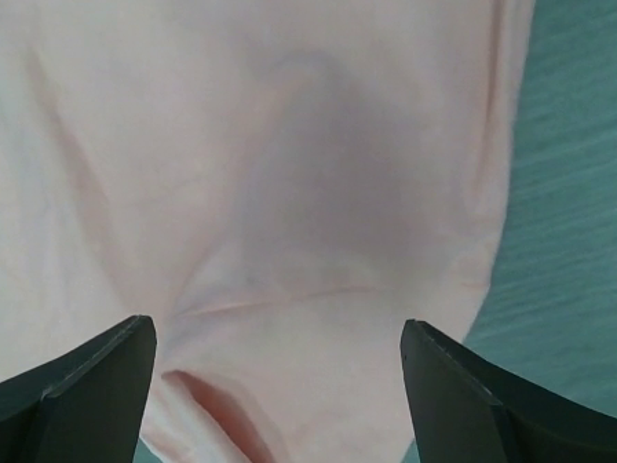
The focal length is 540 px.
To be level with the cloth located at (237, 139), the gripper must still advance 108 mm.
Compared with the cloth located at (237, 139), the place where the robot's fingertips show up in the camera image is lower.
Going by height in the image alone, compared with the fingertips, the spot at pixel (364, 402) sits lower.
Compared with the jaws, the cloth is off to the left.
